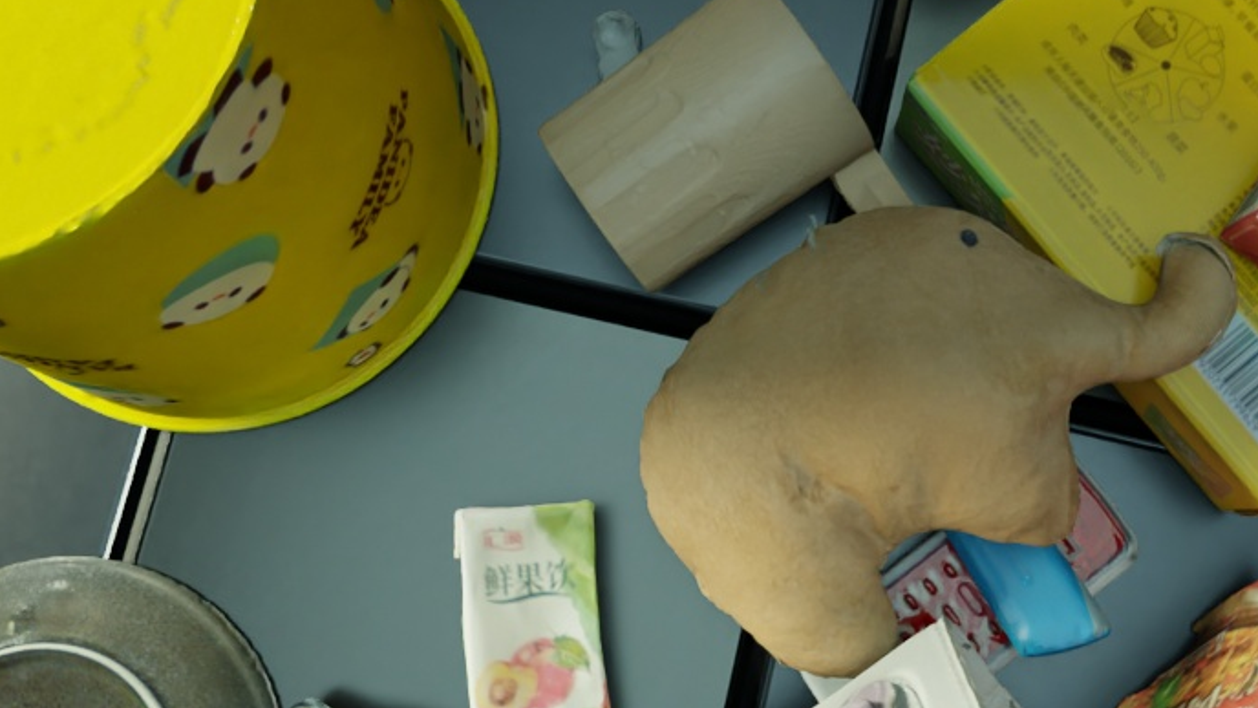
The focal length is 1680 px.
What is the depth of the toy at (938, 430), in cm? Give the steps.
Endpoints: (720, 611), (1212, 238)
Physical size ≈ 22.0 cm
Apparent size = sqrt((1212 - 720)^2 + (611 - 238)^2) = 617 px
Depth = focal length * physical size / apparent size = 1680 * 22.0 / 617 = 59.9 cm
